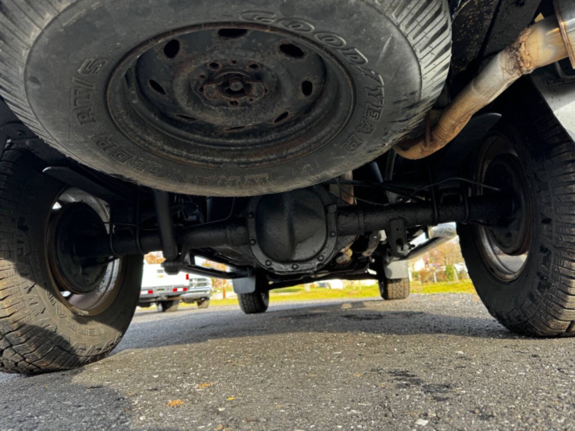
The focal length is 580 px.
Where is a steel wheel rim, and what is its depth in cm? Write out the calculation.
Location: (240, 75)
Edges: (107, 95), (353, 97)
Size in pixels = √((353 − 107)² + (97 − 95)²) = 246 px
Actual size ≈ 50.2 cm
Distance = focal length × actual size / size in pixels = 580 × 50.2 / 246 = 118.4 cm
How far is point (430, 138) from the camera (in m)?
1.224
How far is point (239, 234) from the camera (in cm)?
145.2
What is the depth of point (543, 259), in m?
1.312
